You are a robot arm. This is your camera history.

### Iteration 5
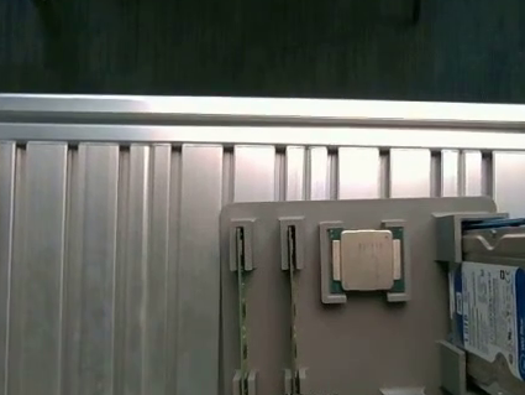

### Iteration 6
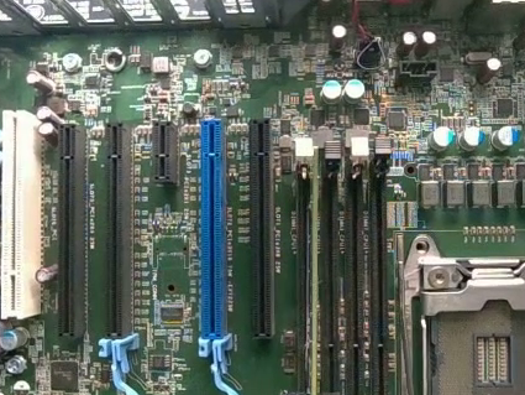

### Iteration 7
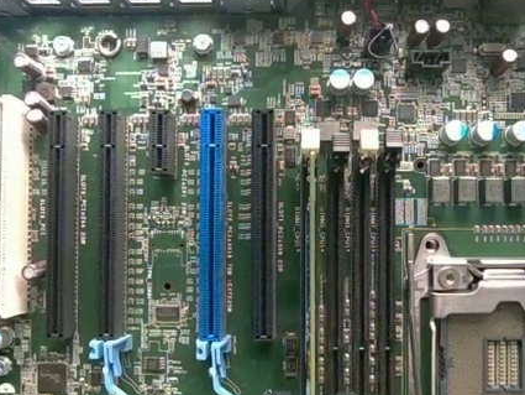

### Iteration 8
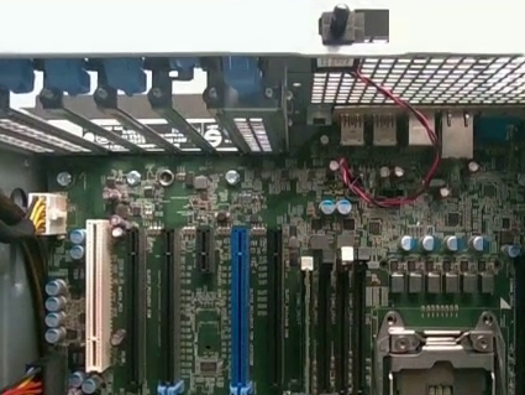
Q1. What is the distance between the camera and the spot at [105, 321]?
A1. 28.2 centimetres

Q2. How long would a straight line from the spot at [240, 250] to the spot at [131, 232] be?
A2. 6.3 centimetres

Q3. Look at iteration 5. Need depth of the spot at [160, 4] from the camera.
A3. 130.9 centimetres

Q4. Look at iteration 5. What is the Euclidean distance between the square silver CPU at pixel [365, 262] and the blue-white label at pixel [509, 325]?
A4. 11.1 centimetres

